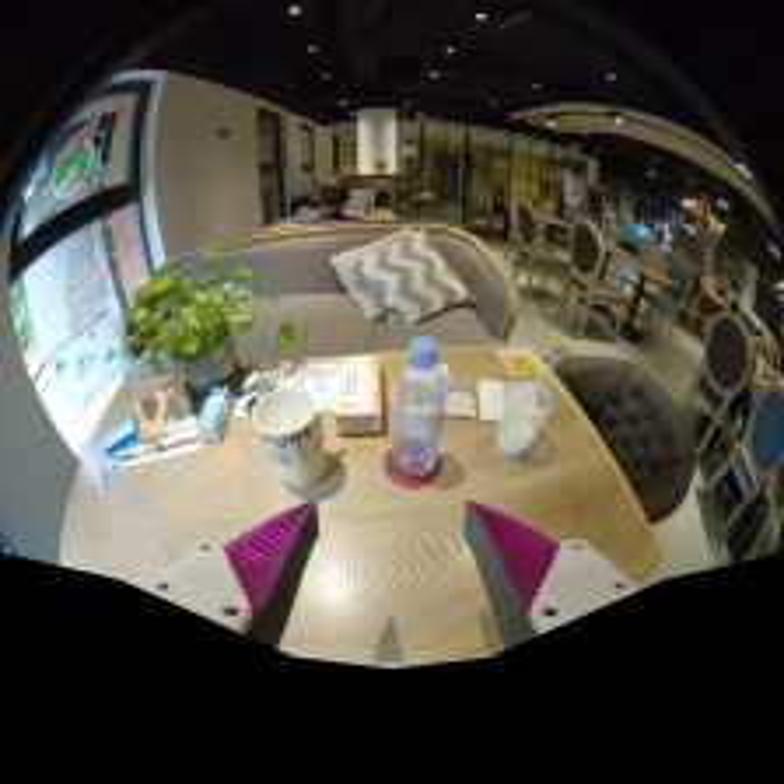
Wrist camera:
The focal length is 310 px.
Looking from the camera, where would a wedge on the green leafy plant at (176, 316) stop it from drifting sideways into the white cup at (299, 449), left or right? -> right
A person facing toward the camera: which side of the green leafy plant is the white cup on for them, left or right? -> left
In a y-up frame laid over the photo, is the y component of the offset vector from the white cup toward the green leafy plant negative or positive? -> positive
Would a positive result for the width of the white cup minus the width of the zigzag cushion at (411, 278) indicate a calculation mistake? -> yes
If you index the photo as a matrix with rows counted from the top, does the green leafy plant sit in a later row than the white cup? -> no
